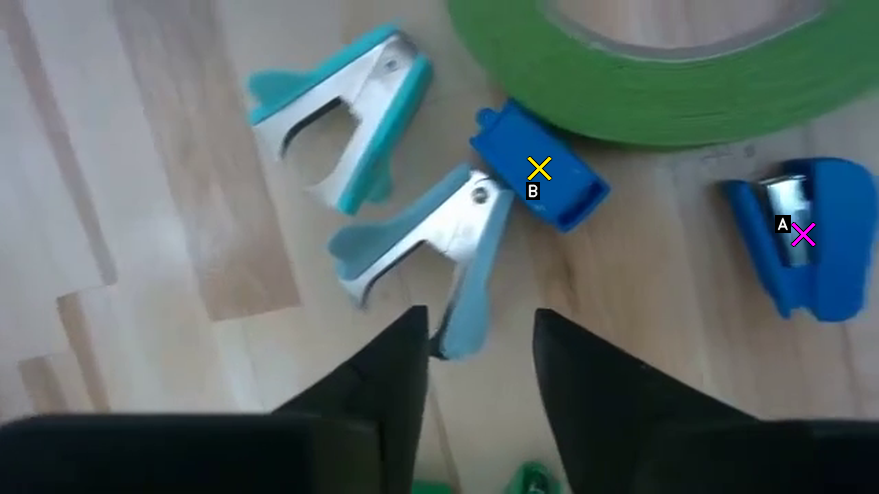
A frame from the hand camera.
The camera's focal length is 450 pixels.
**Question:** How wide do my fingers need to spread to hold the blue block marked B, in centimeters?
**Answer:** 1.7 centimeters

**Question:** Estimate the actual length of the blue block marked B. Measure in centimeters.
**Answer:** 4.0 centimeters

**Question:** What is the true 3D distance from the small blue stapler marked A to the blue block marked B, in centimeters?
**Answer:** 6.4 centimeters

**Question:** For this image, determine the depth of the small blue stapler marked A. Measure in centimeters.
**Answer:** 10.5 centimeters

